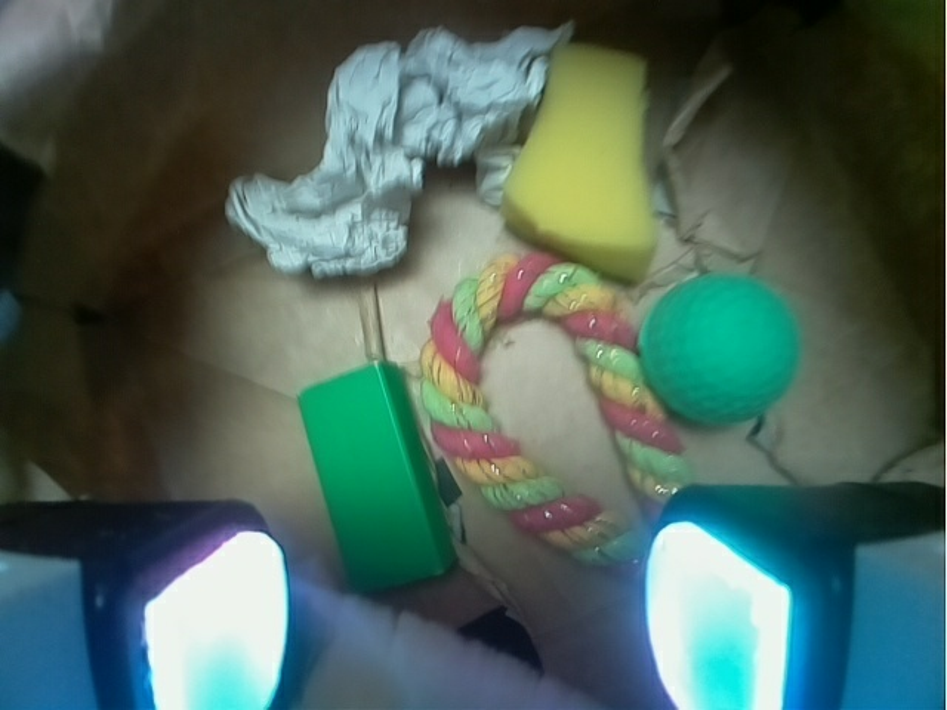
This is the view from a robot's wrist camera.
1. Grasp planning: width of the green block?
0.032 m
2. How big is the green block along its longest side?
0.061 m
